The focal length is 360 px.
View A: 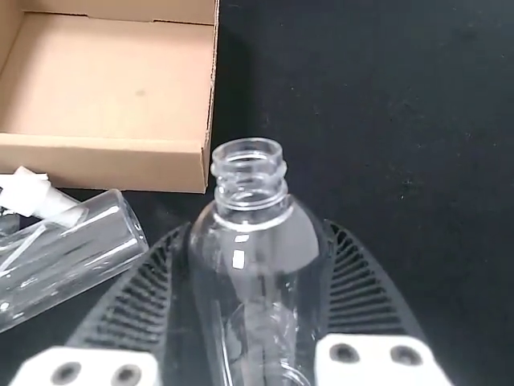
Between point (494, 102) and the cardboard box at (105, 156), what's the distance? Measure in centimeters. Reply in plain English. ~26.4 centimeters
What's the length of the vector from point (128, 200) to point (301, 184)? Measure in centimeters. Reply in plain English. ~10.7 centimeters
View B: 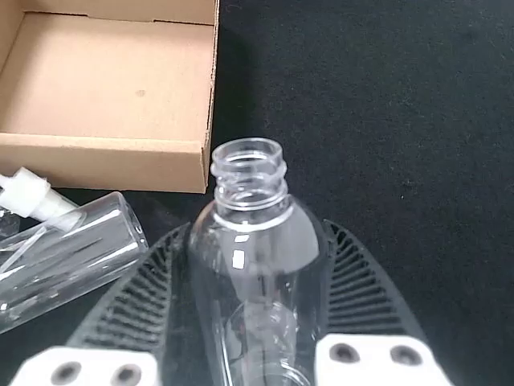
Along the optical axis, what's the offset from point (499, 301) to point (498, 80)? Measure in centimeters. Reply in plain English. 6.7 centimeters farther.
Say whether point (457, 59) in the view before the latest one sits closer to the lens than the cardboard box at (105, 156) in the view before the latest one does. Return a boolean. False
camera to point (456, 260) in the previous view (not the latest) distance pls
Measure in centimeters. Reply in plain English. It's about 21.3 centimeters away.
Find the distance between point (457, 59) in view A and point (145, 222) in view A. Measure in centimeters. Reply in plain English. Around 25.8 centimeters.
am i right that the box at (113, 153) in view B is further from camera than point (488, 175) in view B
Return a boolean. False
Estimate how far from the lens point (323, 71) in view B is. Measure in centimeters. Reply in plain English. Somewhere near 27.0 centimeters.
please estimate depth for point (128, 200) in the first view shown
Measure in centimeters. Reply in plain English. The depth is 22.2 centimeters.
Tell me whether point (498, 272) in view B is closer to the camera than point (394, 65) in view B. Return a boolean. True
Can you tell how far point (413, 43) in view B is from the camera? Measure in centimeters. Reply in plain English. It's about 28.5 centimeters away.
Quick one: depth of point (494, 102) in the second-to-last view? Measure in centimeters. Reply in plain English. Close to 26.3 centimeters.
